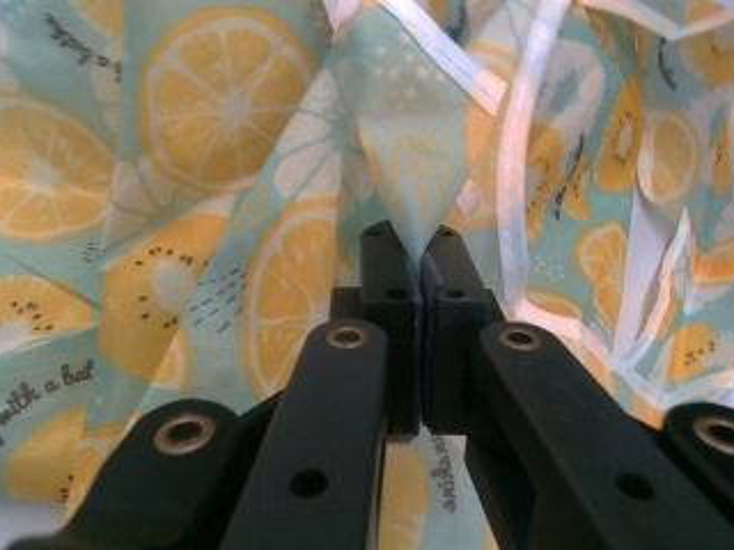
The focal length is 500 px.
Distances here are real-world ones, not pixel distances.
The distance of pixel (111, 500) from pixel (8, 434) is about 10 centimeters.
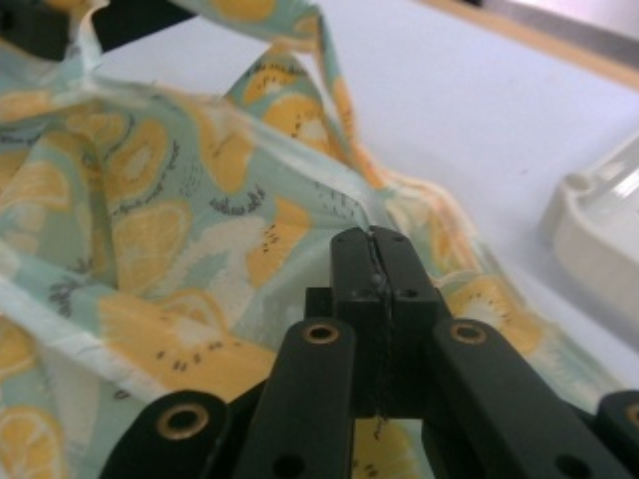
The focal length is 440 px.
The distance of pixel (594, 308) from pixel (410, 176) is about 13 centimeters.
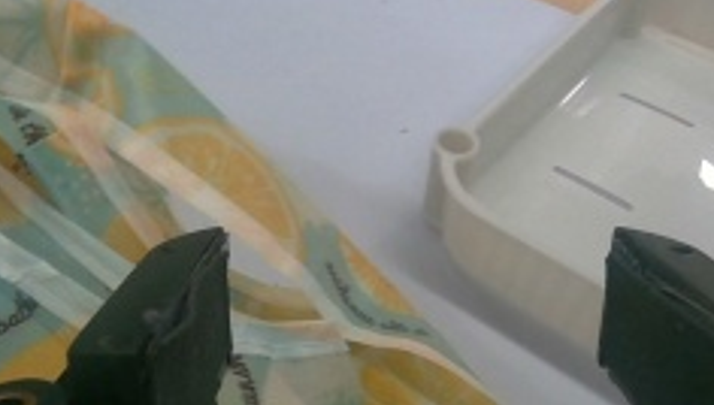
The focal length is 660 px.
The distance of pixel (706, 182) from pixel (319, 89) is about 17 centimeters.
